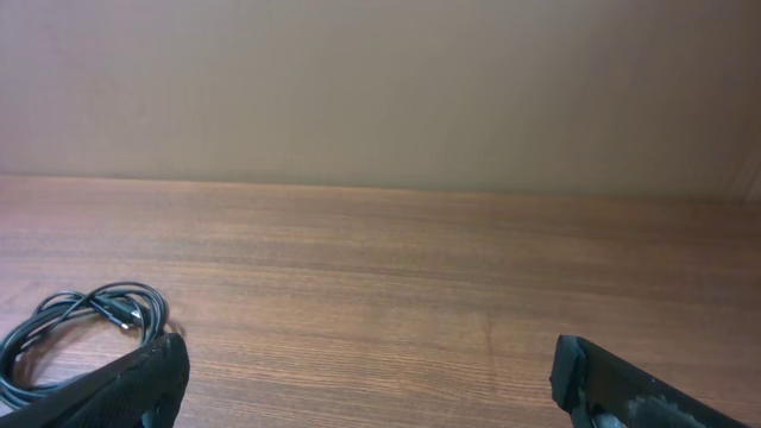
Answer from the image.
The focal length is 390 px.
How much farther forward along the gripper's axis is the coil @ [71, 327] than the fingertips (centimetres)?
20.4 cm

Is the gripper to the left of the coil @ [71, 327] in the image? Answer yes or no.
no

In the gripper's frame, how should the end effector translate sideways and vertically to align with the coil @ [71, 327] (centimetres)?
left 28.4 cm, down 17.2 cm

